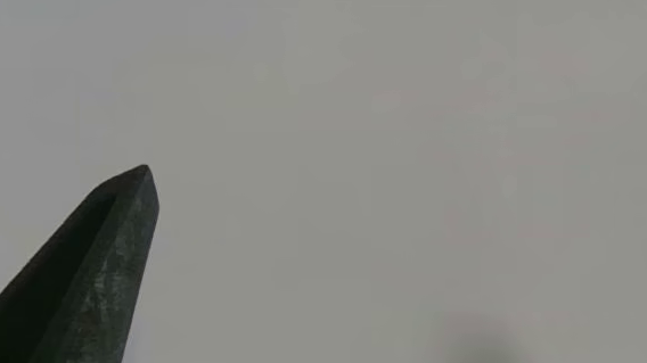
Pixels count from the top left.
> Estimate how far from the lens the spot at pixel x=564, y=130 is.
I'd say 0.235m.
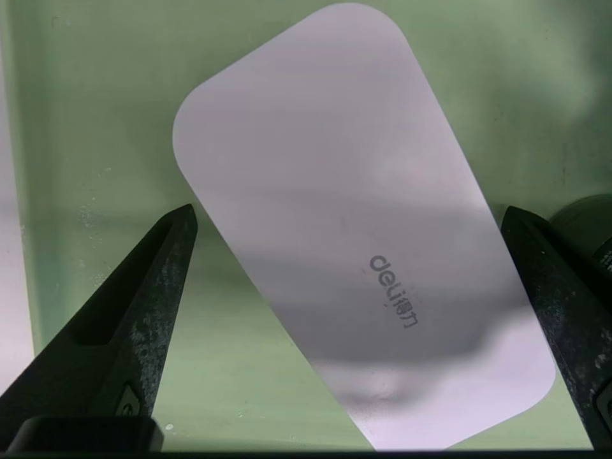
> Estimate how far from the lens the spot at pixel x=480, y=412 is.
I'd say 0.119m.
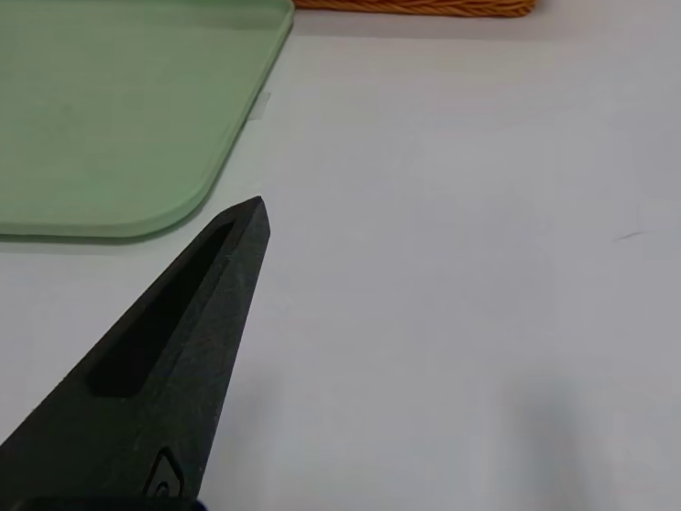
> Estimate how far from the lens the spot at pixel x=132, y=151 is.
I'd say 0.329m.
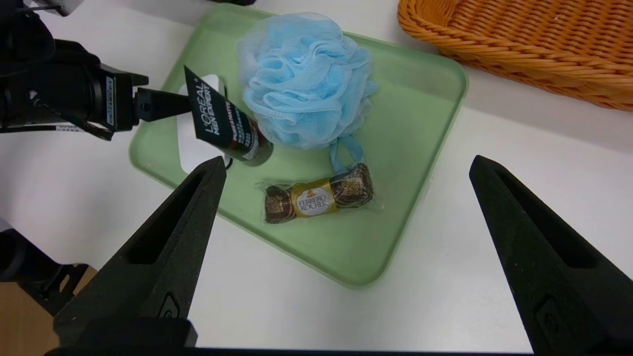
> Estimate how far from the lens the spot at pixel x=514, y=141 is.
I'd say 0.323m.
